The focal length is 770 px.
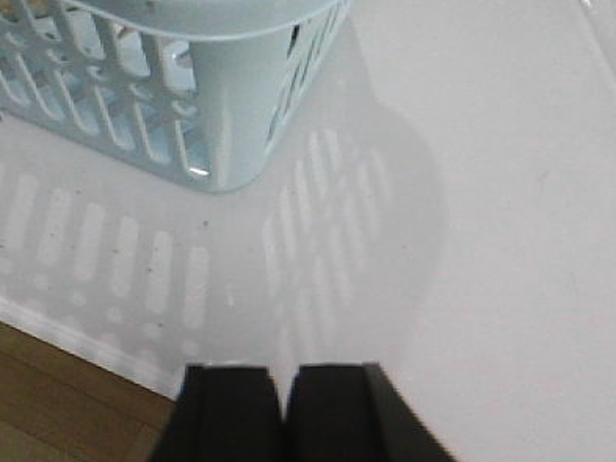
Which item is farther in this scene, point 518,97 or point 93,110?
point 518,97

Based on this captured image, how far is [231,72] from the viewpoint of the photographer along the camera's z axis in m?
0.272

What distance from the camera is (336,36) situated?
0.445m

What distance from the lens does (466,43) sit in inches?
17.74

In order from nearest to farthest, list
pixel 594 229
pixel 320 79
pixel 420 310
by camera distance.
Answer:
pixel 420 310 < pixel 594 229 < pixel 320 79

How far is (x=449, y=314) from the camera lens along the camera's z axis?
37.8cm

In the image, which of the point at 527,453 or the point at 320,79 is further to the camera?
the point at 320,79

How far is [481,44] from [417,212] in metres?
0.119

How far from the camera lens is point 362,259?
387 mm

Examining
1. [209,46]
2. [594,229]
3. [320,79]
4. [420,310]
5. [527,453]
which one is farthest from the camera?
[320,79]

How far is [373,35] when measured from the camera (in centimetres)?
44.8

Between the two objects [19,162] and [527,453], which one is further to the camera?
[19,162]

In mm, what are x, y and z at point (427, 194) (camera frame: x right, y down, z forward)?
(62, -19, 405)

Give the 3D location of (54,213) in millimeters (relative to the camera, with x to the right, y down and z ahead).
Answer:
(-128, -9, 383)

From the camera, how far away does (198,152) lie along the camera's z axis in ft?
1.172

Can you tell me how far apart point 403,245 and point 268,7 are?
0.647ft

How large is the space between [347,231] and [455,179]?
0.066 m

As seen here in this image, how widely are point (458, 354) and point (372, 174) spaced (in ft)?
0.337

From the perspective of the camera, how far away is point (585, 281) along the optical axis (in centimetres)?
39.2

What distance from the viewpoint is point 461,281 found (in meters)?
0.386

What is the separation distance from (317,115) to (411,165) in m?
0.058

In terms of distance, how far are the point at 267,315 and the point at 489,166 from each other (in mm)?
145

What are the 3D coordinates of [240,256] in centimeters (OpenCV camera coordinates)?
(-3.4, 1.2, 38.2)
